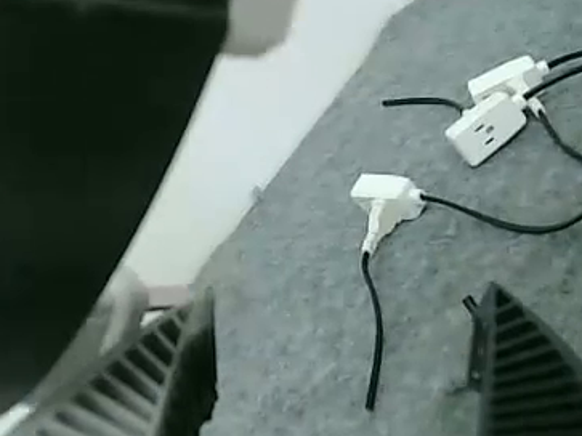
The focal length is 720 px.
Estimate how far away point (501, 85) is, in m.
0.506
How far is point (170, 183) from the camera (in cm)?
60.6
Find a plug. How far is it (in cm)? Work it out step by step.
Position in the image: (486, 125)
Opposite edges: (459, 149), (520, 98)
Size in the image = sqrt((520 - 459)**2 + (149 - 98)**2) = 80 px
Real size ~ 5.3 cm
Distance = focal length * real size / size in the image = 720 * 5.3 / 80 = 47.7 cm
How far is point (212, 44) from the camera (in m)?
0.067
